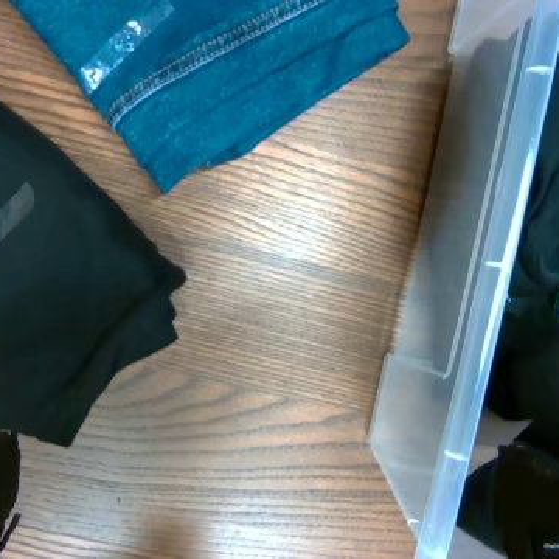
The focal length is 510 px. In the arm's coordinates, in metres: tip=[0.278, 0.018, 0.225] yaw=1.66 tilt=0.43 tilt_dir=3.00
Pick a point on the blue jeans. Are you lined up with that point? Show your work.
Blue jeans: pixel (197, 70)
Going straight down, the gripper lands at: (220, 318)
Gap right in the image ≈ -0.015 m
Gap up in the image ≈ 0.141 m
Image right, in the arm's axes = (cos(yaw), sin(yaw)) = (cos(1.66), sin(1.66)) = (-0.089, 0.996)
Image up, in the arm's axes = (-sin(yaw), cos(yaw)) = (-0.996, -0.089)
Move = gap right * image right + gap up * image up = -0.015 * (-0.089, 0.996) + 0.141 * (-0.996, -0.089) = (-0.139, -0.027) m
New position = tip + move = (0.278, 0.018) + (-0.139, -0.027) = (0.139, -0.009) m
Length of the move = sqrt((-0.139)^2 + (-0.027)^2) = 0.142 m
Lined up (within 0.02 m)? 0.142 >= 0.02, so no
